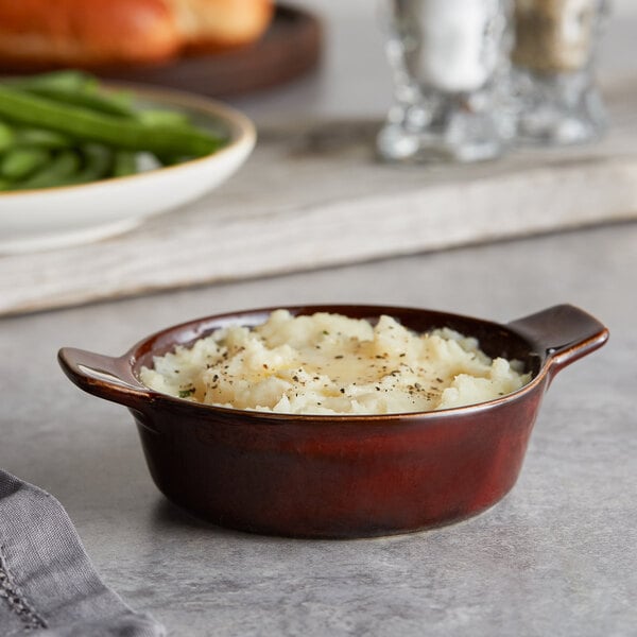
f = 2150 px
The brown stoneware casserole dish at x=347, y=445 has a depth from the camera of 57.0 cm.
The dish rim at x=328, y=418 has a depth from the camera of 56.4 cm.
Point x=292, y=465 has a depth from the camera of 57.5 cm.
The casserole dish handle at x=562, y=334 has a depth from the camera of 63.2 cm.
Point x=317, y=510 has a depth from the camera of 58.4 cm.
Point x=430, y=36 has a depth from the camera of 93.6 cm.
